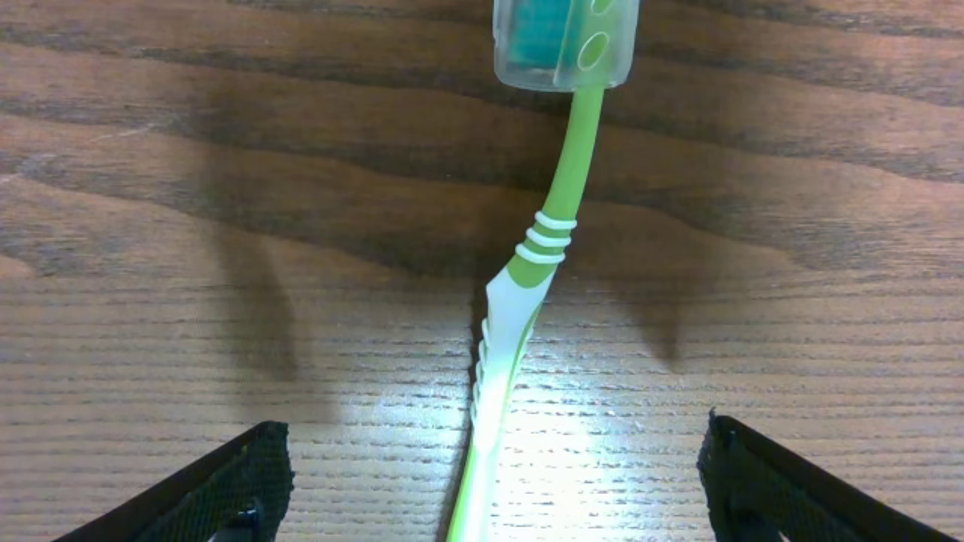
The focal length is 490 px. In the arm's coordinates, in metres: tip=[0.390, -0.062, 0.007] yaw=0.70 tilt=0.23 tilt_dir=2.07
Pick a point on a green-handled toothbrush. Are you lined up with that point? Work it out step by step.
Green-handled toothbrush: at (564, 38)
Spot straight below the gripper: (479, 419)
Gap right in the image ≈ 0.014 m
Gap up in the image ≈ 0.074 m
Image right, in the arm's axes = (cos(yaw), sin(yaw)) = (cos(0.70), sin(0.70)) = (0.765, 0.644)
Image up, in the arm's axes = (-sin(yaw), cos(yaw)) = (-0.644, 0.765)
Move = gap right · image right + gap up · image up = 0.014 · (0.765, 0.644) + 0.074 · (-0.644, 0.765) = (-0.037, 0.066) m
Target = tip + move = (0.390, -0.062) + (-0.037, 0.066) = (0.353, 0.004) m
Distance to move = √((-0.037)² + 0.066²) = 0.076 m
Lined up (within 0.02 m)? 0.076 ≥ 0.02, so no
